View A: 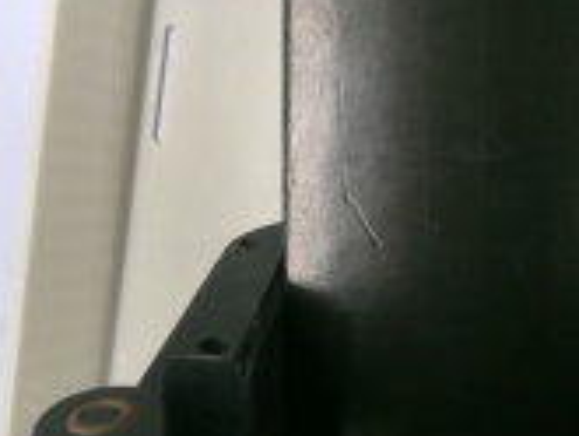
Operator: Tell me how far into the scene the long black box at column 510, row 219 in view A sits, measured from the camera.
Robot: The camera is 78 millimetres from the long black box at column 510, row 219 in view A.
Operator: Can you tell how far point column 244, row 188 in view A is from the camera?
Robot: I'd estimate 234 millimetres.
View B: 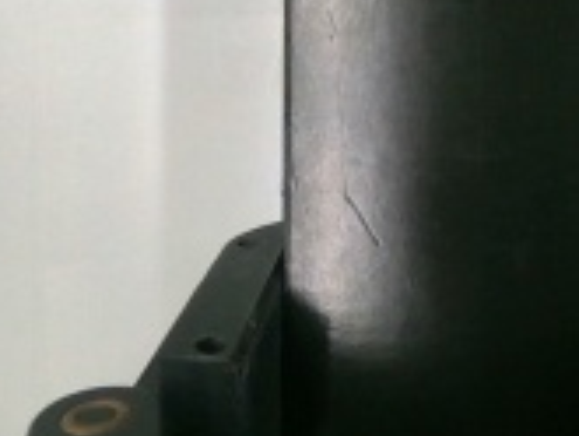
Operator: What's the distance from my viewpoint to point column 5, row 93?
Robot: The camera is 157 millimetres from point column 5, row 93.
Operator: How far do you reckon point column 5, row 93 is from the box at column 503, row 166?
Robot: I get 111 millimetres.
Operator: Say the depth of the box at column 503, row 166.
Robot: It's 79 millimetres away.
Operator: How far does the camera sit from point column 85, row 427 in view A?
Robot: About 68 millimetres.
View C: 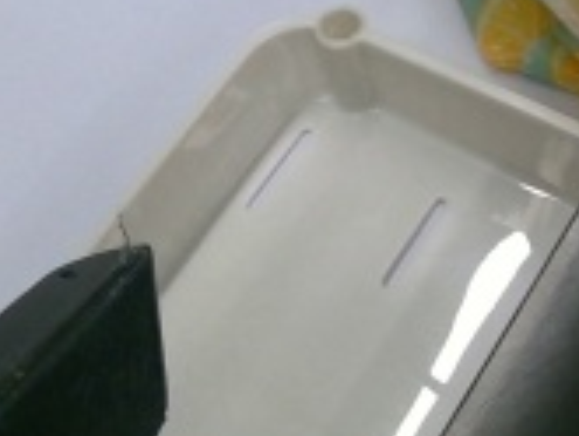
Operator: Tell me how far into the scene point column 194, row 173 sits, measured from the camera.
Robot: Roughly 250 millimetres from the viewpoint.
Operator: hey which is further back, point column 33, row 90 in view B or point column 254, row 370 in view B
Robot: Point column 33, row 90 in view B is further away.
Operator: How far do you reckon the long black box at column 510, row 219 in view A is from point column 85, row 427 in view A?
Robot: roughly 45 millimetres
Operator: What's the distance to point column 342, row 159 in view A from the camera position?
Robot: Point column 342, row 159 in view A sits about 82 millimetres away.
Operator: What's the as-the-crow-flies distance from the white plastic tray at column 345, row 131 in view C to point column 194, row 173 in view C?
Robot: Roughly 55 millimetres in a straight line.
